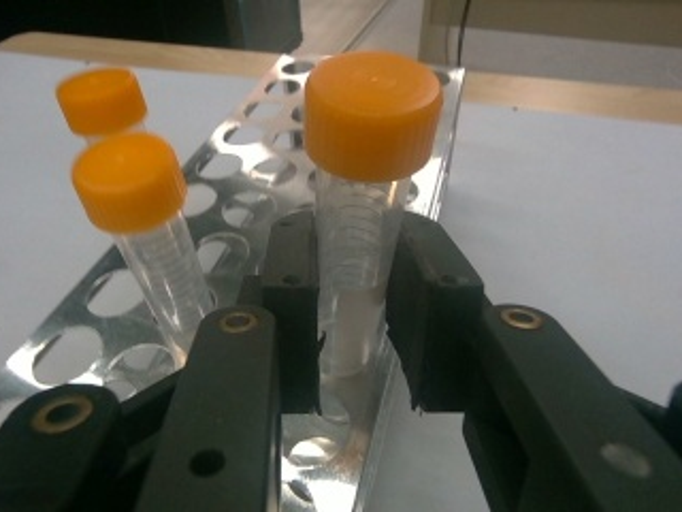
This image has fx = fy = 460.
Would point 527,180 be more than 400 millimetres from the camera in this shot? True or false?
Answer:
False.
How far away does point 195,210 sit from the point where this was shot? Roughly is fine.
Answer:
About 17 centimetres.
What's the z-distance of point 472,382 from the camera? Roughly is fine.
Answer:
About 8 centimetres.
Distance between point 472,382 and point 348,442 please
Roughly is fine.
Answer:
About 3 centimetres.
